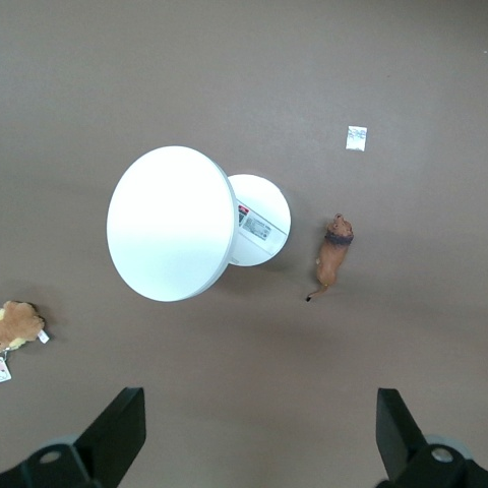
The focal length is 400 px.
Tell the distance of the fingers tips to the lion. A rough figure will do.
Around 33 centimetres

